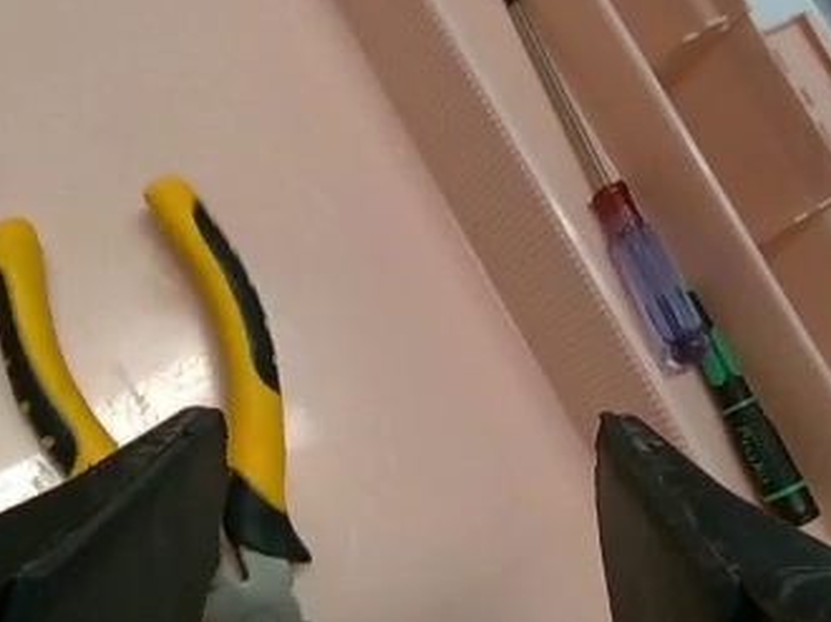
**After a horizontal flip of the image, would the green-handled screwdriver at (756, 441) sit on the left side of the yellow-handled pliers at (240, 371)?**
Yes

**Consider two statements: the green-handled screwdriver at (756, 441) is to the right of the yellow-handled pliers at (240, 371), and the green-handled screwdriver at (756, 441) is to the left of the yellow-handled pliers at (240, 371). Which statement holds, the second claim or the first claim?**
The first claim

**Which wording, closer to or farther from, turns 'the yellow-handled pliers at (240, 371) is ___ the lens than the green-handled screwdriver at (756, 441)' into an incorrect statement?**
Farther from

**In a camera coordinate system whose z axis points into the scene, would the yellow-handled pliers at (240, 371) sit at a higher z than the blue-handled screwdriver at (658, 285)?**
No

